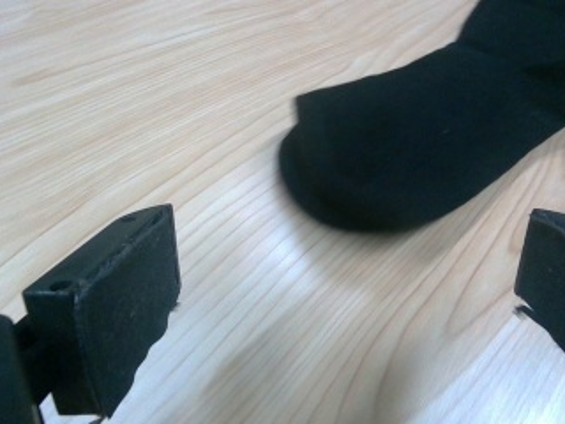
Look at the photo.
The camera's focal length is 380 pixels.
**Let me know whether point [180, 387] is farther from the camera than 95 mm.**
Yes

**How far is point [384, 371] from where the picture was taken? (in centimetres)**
12 cm

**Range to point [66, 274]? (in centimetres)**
7 cm

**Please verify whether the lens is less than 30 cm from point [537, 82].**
Yes

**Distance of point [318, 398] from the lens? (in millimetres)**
117 mm

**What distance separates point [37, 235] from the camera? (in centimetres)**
15 cm

